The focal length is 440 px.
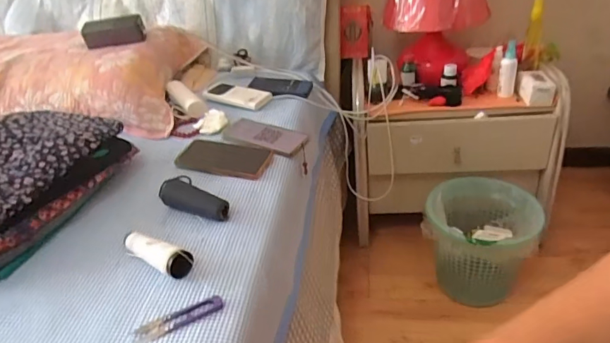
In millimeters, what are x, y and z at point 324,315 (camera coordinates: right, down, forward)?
(35, 263, 806)

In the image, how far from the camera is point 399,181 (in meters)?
1.172

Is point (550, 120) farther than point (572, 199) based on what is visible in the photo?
No

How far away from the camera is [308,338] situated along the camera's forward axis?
2.309 feet

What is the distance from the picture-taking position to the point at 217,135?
0.842 meters

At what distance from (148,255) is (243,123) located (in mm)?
379

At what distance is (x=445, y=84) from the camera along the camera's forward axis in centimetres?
113.6

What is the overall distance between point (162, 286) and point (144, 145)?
0.360 m

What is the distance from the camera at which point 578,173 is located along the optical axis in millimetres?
1484

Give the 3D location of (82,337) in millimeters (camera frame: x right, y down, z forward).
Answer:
(-246, 184, 489)

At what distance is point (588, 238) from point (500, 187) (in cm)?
33.7

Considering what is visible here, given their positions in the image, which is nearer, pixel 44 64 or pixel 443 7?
pixel 44 64

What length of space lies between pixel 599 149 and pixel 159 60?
1.396 meters

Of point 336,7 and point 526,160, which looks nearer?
point 526,160

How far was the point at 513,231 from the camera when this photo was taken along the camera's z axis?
1042mm

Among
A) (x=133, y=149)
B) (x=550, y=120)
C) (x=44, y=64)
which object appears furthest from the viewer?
(x=550, y=120)

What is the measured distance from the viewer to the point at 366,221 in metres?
1.258

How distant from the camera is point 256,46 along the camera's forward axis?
1163mm

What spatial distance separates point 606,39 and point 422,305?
95.1cm

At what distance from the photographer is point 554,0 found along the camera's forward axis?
4.148 ft

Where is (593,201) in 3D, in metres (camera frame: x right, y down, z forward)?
(0.947, 0.099, 1.453)

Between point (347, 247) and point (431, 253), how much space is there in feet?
0.784

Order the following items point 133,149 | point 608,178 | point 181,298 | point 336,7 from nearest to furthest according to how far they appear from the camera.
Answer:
point 181,298
point 133,149
point 336,7
point 608,178
